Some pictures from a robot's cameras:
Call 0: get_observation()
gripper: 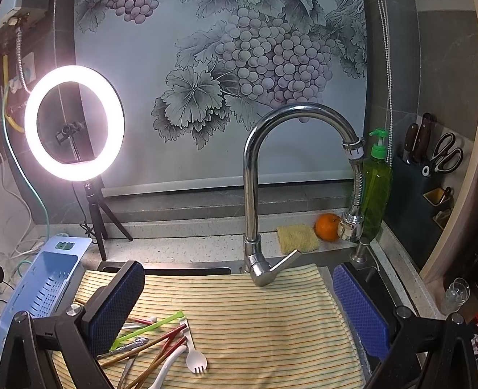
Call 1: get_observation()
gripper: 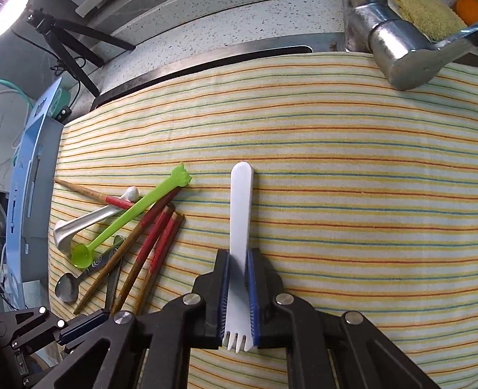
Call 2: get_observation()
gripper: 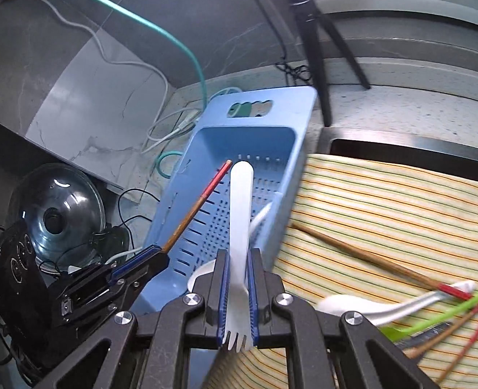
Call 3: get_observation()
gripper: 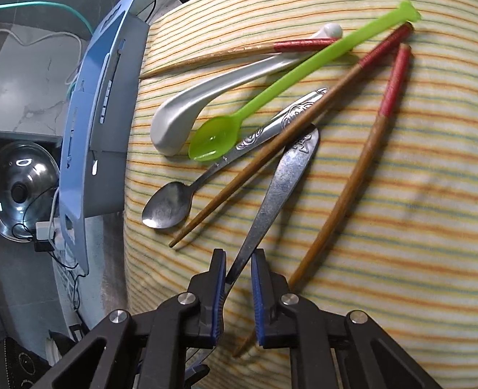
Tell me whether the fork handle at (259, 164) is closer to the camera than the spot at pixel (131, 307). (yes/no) yes
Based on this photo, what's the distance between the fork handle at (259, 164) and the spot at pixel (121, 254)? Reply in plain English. They're about 0.250 m apart.
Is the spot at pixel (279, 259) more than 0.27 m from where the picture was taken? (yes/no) no
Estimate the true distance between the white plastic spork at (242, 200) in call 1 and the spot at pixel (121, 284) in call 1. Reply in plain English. About 0.129 m, straight-line.
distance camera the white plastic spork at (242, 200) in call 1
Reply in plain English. Maybe 0.125 m.
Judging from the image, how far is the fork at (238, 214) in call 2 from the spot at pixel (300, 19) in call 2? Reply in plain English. Just about 0.223 m.
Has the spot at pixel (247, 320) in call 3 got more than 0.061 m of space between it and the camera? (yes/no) yes
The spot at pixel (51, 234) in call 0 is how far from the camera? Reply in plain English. I'd say 0.566 m.
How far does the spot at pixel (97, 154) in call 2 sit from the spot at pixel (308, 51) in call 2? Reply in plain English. Best guess: 0.439 m.
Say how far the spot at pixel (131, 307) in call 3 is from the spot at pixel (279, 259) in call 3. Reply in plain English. About 0.200 m, straight-line.
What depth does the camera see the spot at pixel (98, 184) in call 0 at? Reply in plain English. About 0.558 m from the camera.
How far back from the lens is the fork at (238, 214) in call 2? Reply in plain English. Maybe 0.123 m.
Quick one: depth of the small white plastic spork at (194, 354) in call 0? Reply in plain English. I'd estimate 0.272 m.
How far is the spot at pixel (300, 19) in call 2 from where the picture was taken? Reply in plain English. About 0.184 m from the camera.
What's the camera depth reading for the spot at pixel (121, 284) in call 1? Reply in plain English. I'd estimate 0.160 m.
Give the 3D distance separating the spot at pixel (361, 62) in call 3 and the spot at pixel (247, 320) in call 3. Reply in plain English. The distance is about 0.162 m.
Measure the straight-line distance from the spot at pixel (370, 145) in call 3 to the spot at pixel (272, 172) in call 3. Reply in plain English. Estimated: 0.056 m.
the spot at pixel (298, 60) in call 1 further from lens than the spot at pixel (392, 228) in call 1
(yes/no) yes
